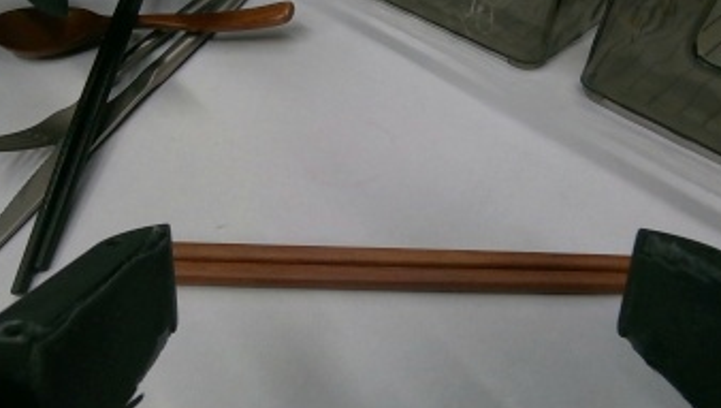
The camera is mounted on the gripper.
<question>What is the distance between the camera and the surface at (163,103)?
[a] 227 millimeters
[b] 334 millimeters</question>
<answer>a</answer>
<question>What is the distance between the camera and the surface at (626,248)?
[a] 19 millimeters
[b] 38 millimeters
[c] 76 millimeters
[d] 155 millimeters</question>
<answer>d</answer>
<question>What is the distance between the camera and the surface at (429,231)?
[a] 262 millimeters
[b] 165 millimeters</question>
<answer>b</answer>
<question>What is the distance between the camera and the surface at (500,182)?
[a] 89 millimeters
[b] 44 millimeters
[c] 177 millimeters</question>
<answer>c</answer>
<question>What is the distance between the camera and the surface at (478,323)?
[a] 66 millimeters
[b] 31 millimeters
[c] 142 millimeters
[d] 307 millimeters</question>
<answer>c</answer>
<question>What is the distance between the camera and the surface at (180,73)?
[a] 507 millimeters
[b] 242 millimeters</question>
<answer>b</answer>
